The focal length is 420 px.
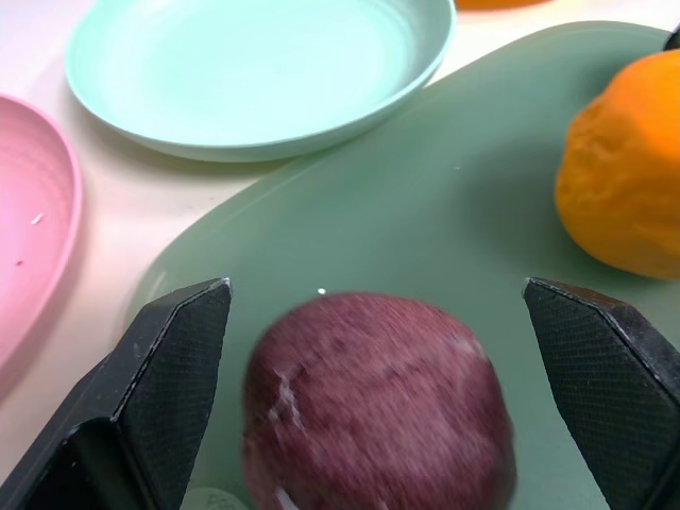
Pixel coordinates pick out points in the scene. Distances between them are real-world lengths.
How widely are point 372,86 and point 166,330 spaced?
7.21 inches

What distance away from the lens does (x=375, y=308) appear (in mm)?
94

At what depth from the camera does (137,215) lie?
17.9 cm

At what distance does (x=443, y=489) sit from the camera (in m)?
0.07

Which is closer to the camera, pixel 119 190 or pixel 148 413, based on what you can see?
pixel 148 413

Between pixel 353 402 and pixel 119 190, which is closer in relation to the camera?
pixel 353 402

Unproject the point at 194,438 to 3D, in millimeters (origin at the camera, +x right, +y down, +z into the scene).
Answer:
(-27, 33, 76)

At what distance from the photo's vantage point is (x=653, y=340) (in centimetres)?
6.7

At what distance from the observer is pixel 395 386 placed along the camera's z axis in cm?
8.0

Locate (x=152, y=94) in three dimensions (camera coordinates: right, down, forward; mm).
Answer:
(-98, -86, 218)

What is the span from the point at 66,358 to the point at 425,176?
0.15 metres

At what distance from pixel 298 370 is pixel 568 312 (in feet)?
0.18

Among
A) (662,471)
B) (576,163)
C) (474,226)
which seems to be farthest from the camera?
(474,226)

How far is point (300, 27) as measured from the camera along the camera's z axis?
0.819 ft

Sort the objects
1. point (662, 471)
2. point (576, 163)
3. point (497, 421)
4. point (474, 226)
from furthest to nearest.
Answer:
point (474, 226) > point (576, 163) > point (497, 421) > point (662, 471)

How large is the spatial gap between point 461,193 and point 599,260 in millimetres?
57

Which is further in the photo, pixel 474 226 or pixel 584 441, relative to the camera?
pixel 474 226

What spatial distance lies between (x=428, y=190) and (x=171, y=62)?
0.554 ft

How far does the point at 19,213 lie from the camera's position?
0.18 meters

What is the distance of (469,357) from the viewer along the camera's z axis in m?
0.09

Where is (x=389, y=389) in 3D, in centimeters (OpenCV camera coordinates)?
(0.9, 2.5, 8.0)

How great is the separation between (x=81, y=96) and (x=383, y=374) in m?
0.19

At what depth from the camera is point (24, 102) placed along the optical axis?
0.657 feet
